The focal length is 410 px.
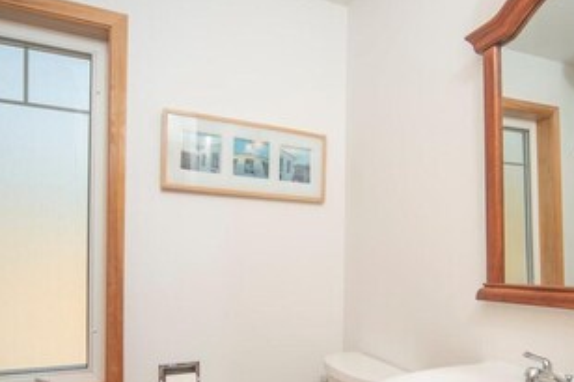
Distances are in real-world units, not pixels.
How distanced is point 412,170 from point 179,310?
1102 millimetres

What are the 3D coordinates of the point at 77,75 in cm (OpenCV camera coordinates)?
(-80, -42, 196)

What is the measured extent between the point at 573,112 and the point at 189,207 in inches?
55.9

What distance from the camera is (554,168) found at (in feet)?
3.26

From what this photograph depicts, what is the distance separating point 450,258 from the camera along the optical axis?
4.15ft

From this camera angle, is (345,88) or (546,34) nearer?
(546,34)

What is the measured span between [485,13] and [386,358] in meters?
1.24

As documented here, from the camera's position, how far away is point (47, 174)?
1.85 m

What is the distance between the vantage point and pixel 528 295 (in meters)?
0.94

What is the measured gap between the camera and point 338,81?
83.7 inches

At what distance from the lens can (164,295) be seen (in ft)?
5.67

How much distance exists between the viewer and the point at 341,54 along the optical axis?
2.16 meters

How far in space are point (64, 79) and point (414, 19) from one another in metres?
1.40

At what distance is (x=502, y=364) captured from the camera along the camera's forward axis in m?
0.98

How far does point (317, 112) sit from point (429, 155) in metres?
0.75

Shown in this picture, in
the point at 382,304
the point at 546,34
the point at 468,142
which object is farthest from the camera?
the point at 382,304

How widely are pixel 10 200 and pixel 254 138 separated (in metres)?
0.96

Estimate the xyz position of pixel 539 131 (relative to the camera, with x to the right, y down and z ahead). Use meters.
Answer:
(0.69, -0.16, 1.05)

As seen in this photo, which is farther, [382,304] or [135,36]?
[135,36]

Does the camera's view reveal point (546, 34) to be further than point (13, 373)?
No

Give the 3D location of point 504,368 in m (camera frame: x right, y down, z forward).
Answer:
(0.60, 0.48, 0.96)

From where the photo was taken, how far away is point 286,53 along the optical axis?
6.77ft

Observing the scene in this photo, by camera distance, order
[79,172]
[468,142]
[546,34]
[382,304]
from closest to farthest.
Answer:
1. [546,34]
2. [468,142]
3. [382,304]
4. [79,172]
